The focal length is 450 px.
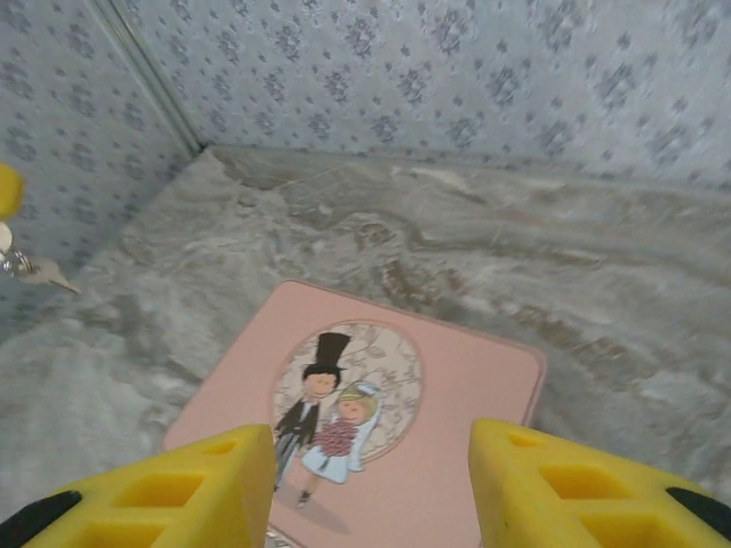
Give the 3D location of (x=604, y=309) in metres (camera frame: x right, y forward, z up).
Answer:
(0.217, 0.405, -0.032)

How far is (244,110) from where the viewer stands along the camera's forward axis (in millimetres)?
750

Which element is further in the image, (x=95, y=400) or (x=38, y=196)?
(x=38, y=196)

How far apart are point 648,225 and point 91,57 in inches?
32.14

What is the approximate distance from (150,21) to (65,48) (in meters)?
0.131

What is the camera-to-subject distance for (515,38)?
0.464 metres

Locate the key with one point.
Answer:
[38,272]

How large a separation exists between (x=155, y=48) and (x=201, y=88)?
9.4 centimetres

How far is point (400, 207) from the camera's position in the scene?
22.48 inches

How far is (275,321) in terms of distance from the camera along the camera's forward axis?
0.386 metres

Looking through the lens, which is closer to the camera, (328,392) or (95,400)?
(328,392)

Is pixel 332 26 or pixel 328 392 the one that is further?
pixel 332 26

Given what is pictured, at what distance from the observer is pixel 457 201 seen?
55.1 centimetres

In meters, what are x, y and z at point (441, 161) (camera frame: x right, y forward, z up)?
(0.106, 0.633, 0.160)

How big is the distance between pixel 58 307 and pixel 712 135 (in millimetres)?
827

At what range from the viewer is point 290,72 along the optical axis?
0.641 metres

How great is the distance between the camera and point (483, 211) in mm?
527

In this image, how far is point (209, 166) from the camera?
2.560ft
